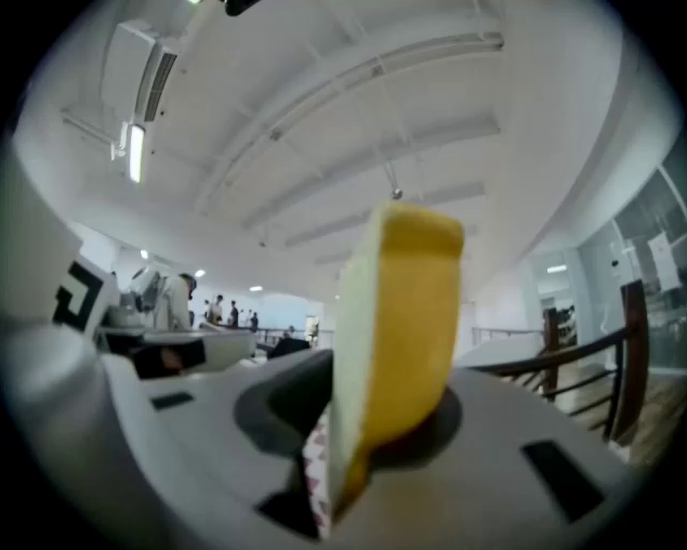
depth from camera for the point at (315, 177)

Its depth is about 260 centimeters.

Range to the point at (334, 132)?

That's 181 centimeters.

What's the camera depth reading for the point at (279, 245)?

About 495 centimeters from the camera.

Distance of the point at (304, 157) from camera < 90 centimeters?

No

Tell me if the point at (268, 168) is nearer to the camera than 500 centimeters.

Yes

